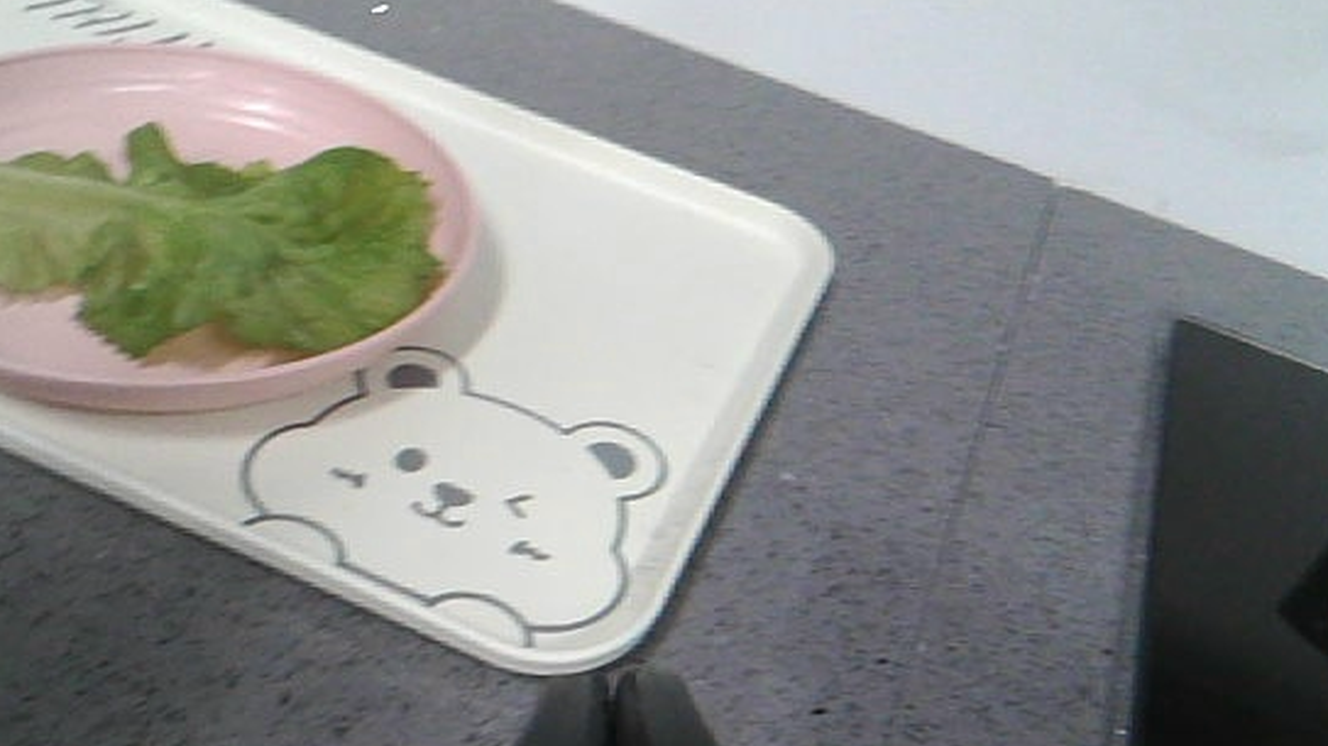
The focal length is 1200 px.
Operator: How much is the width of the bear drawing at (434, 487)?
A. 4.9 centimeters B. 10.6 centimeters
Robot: B.
